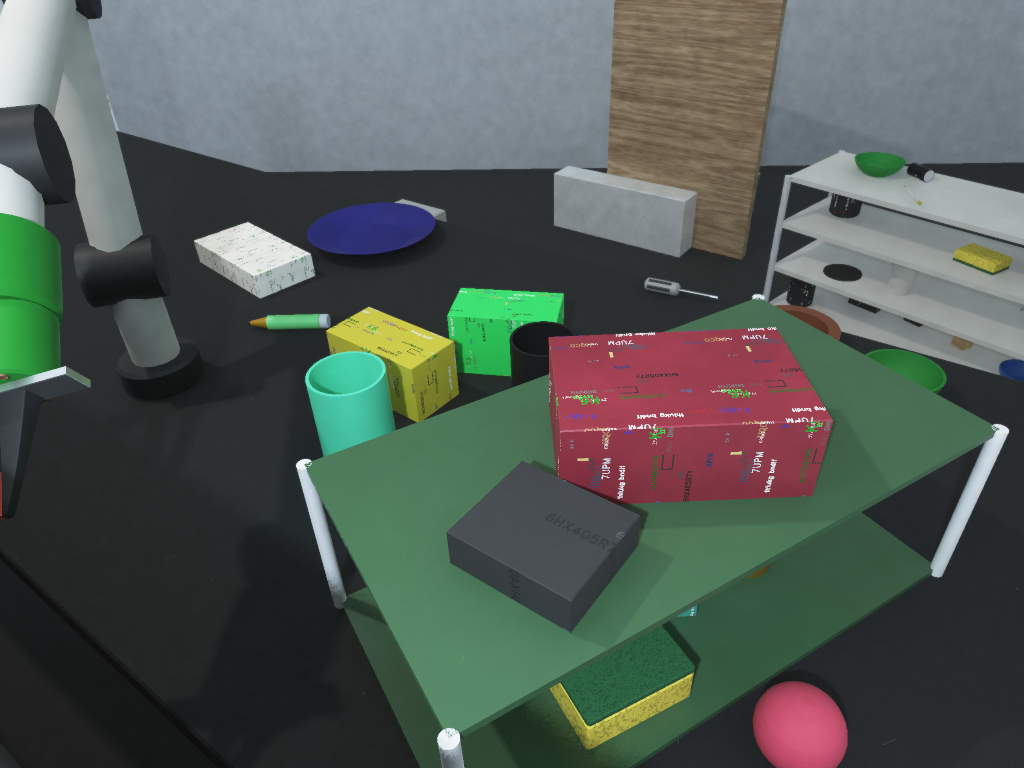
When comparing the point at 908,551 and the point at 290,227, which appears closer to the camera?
the point at 908,551

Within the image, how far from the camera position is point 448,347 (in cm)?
78.1

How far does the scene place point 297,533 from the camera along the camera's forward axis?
0.662 metres

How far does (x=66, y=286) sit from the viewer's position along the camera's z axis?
1.079 metres

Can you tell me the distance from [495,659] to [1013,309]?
6.567ft

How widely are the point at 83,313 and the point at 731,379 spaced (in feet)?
3.002

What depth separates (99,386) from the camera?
0.864m

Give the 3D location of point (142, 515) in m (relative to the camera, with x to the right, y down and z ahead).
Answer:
(-0.346, 0.123, 0.687)

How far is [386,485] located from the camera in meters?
0.489

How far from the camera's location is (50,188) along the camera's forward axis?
1.685ft

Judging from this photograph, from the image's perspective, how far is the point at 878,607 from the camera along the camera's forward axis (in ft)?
1.880

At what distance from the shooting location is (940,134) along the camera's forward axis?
3.803 meters

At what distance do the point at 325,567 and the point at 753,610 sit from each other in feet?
1.095

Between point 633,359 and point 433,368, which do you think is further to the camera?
point 433,368

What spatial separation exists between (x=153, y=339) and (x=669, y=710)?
654mm

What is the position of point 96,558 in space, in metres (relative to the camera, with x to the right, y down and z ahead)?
(-0.366, 0.154, 0.646)

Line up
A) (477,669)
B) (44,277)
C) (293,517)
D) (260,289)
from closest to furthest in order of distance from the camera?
1. (477,669)
2. (44,277)
3. (293,517)
4. (260,289)
